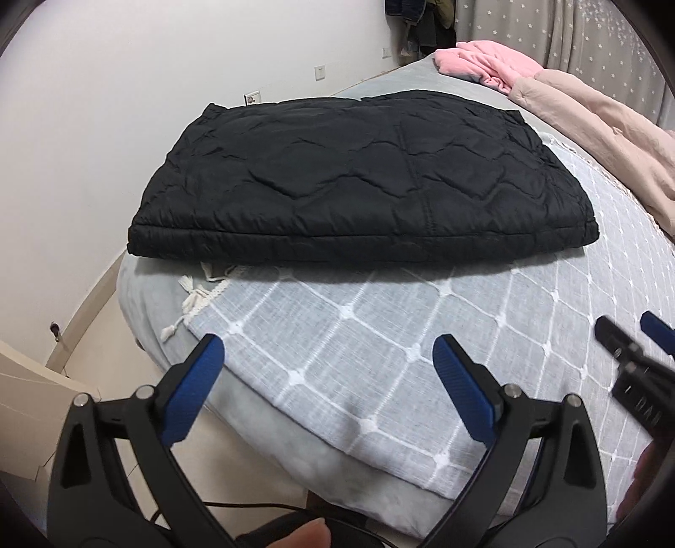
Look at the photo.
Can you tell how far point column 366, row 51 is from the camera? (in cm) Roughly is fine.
about 122 cm
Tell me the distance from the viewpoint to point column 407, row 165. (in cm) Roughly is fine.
about 24 cm
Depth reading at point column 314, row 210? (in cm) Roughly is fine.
about 21 cm
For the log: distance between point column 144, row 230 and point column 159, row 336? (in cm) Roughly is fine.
about 10 cm
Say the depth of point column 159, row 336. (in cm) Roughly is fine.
about 20 cm
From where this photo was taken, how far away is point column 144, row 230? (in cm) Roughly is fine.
about 20 cm
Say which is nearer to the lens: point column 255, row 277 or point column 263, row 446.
point column 263, row 446
